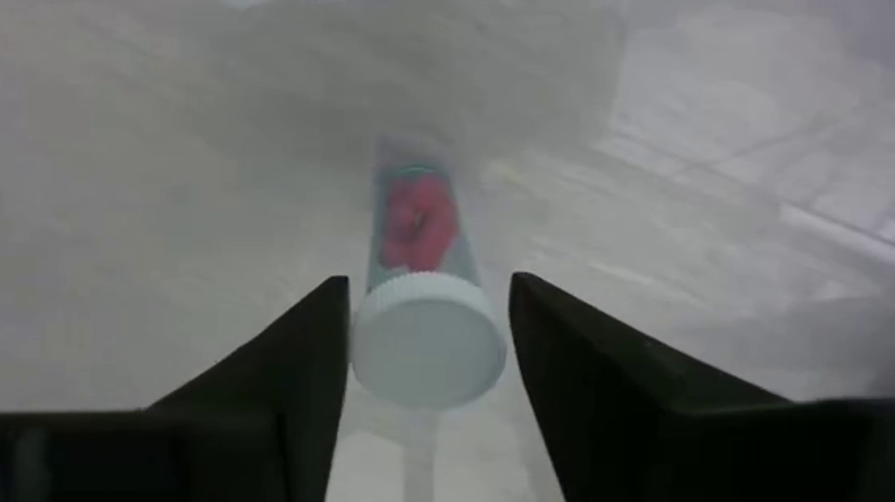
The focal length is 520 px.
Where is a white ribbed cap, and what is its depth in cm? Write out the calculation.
Position in the image: (428, 342)
Endpoints: (352, 340), (502, 340)
Size in pixels = 502 - 352 = 150 px
True size: about 2.7 cm
Distance from the camera = focal length * true size / size in pixels = 520 * 2.7 / 150 = 9.4 cm
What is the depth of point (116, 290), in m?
0.161
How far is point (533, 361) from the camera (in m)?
0.101
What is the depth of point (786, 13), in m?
0.118
